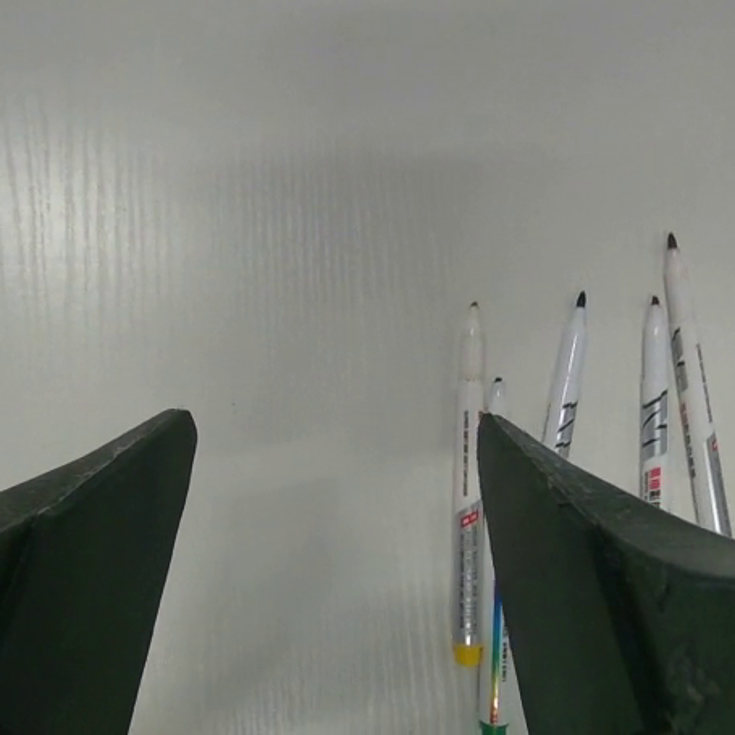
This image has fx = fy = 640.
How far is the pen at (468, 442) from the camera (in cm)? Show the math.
Actual size: about 12.9 cm
Edges: (465, 664), (470, 306)
Size in pixels = sqrt((470 - 465)^2 + (664 - 306)^2) = 358 px
Distance from the camera = focal length * actual size / size in pixels = 640 * 12.9 / 358 = 23.1 cm
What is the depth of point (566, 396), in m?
0.239
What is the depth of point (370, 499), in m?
0.227
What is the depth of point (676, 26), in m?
0.260
